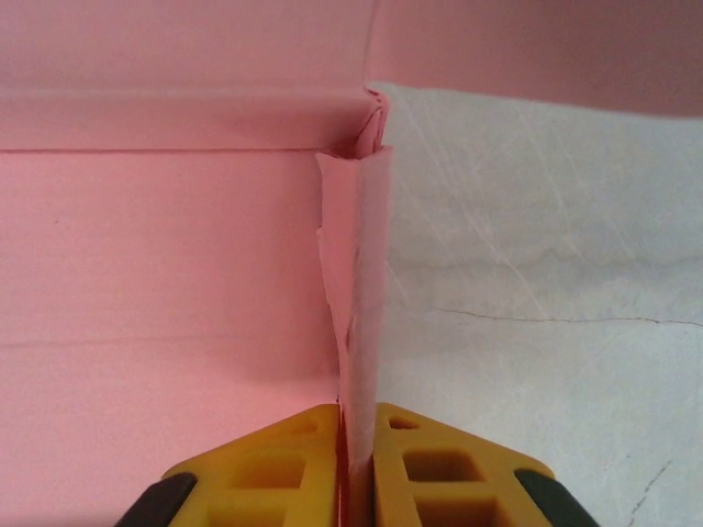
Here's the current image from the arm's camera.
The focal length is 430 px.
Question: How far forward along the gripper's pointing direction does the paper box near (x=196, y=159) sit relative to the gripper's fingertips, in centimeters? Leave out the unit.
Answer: 2.3

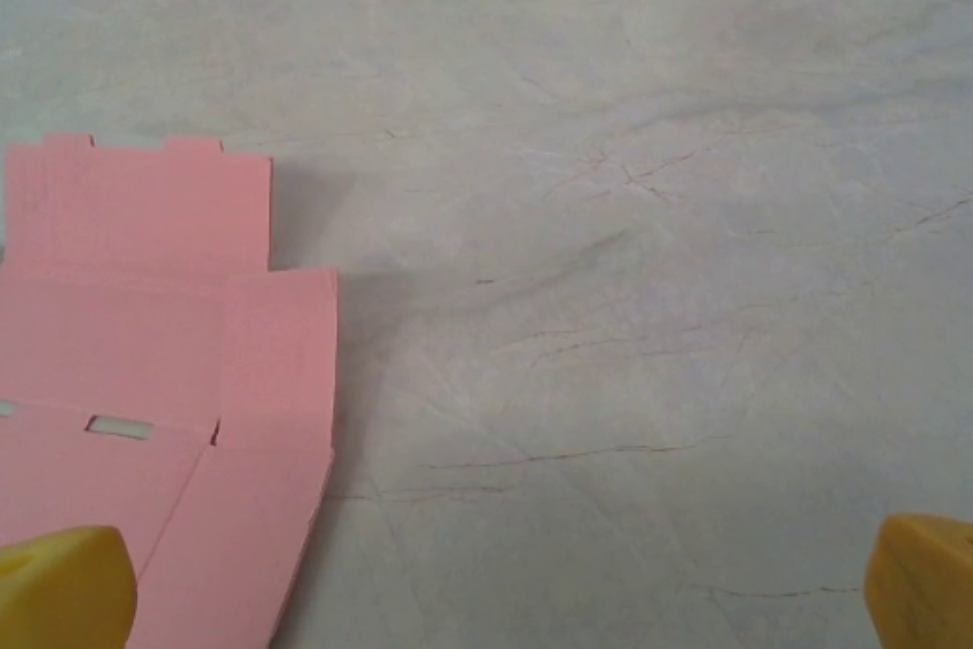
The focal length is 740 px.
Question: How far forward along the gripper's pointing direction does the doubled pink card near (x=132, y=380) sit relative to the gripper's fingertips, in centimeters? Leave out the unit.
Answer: 10.5

